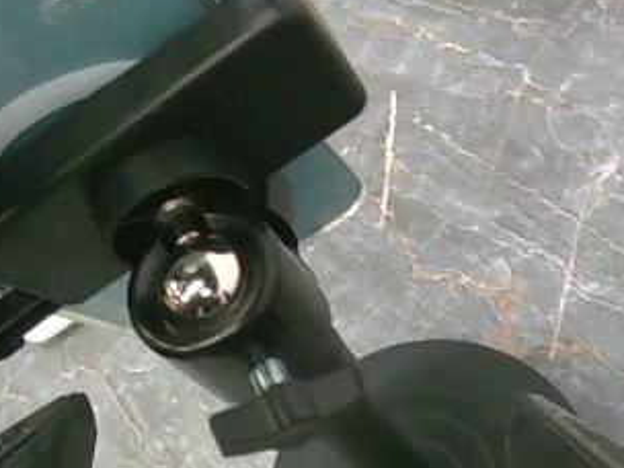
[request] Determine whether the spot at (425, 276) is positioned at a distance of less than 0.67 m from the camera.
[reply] yes
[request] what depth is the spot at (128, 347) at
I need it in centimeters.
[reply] 34.3 cm
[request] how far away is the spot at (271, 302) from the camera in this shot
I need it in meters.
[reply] 0.122 m
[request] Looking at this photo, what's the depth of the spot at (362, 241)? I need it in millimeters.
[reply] 329 mm
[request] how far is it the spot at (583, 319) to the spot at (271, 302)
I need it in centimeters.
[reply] 18.9 cm
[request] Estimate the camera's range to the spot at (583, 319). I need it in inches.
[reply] 11.0 in
